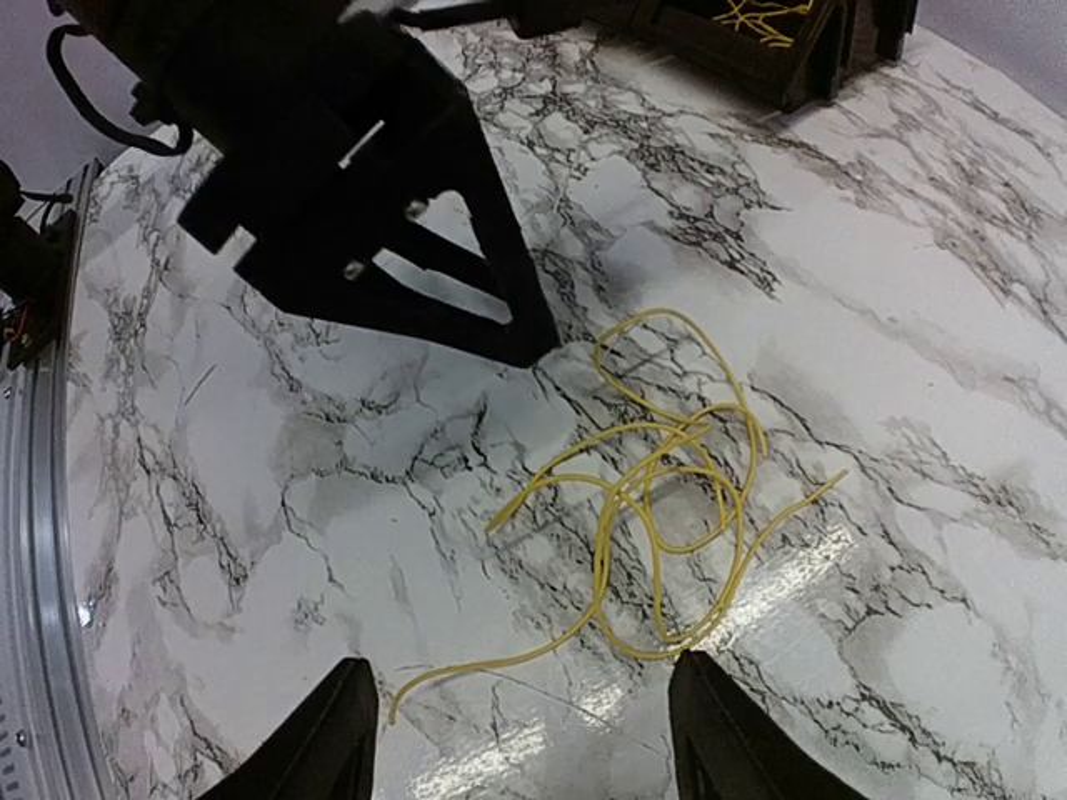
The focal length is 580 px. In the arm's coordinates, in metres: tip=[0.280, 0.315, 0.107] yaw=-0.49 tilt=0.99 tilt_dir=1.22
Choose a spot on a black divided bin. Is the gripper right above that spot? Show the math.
Black divided bin: at (842, 37)
Going straight down, the gripper lands at: (584, 688)
Gap right in the image ≈ 0.174 m
Gap up in the image ≈ 0.283 m
Image right, in the arm's axes = (cos(yaw), sin(yaw)) = (cos(-0.49), sin(-0.49)) = (0.882, -0.471)
Image up, in the arm's axes = (-sin(yaw), cos(yaw)) = (0.471, 0.882)
Move = gap right × image right + gap up × image up = 0.174 × (0.882, -0.471) + 0.283 × (0.471, 0.882) = (0.287, 0.168) m
Target = tip + move = (0.280, 0.315) + (0.287, 0.168) = (0.567, 0.483) m
Distance to move = √(0.287² + 0.168²) = 0.333 m
Lined up (within 0.02 m)? 0.333 ≥ 0.02, so no
